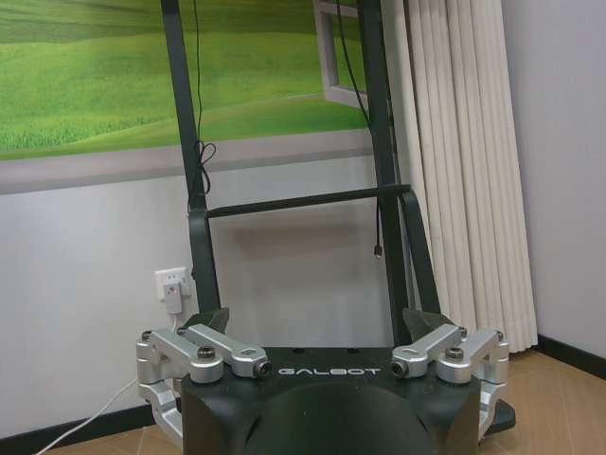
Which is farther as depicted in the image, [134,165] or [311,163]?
[311,163]

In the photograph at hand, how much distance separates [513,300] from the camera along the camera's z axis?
113.0 centimetres

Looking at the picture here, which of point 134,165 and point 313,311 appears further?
point 313,311

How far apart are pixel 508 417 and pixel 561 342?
48.6cm

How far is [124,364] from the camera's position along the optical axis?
40.12 inches

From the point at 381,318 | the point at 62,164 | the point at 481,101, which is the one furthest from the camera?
the point at 381,318

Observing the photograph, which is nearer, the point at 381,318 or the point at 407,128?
the point at 407,128

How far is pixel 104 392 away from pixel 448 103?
49.48 inches

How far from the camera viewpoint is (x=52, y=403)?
38.64 inches

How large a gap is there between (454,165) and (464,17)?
423mm

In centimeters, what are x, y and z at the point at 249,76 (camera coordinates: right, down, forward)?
(-14.3, -44.4, 105.3)

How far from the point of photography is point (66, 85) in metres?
0.94

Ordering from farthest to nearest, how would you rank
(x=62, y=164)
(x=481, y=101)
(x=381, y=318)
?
1. (x=381, y=318)
2. (x=481, y=101)
3. (x=62, y=164)

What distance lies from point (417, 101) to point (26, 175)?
1.06 metres

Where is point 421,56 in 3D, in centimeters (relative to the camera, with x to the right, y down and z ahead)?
(34.1, -48.9, 102.4)

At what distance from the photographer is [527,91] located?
42.39 inches

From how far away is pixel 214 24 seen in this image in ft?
3.35

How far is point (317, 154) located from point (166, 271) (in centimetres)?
55.4

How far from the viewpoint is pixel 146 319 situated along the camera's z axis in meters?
1.03

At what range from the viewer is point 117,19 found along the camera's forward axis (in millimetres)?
963

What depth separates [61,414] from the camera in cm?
98.8

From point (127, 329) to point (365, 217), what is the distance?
76.9cm

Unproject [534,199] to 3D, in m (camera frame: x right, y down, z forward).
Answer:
(0.714, -0.098, 1.116)
